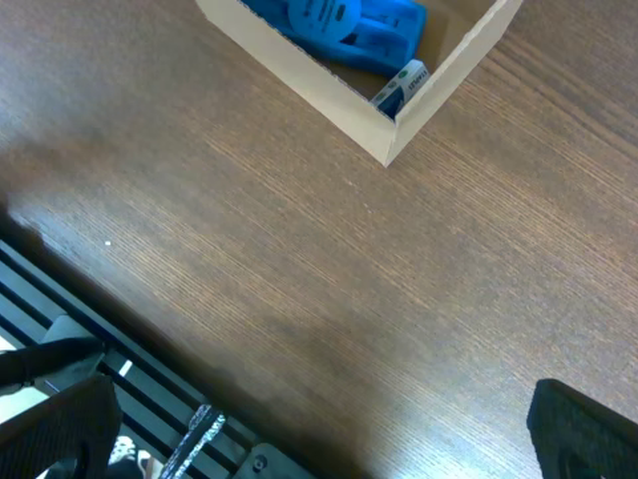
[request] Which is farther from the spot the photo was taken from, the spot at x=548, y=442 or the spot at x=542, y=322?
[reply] The spot at x=542, y=322.
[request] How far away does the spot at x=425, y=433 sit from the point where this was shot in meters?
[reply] About 0.315 metres.
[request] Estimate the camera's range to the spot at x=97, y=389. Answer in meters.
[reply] About 0.088 metres.
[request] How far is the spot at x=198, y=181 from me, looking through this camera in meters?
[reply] About 0.345 metres.
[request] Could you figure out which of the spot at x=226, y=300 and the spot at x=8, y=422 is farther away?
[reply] The spot at x=226, y=300.
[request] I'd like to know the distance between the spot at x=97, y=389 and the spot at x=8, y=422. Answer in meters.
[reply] About 0.018 metres.
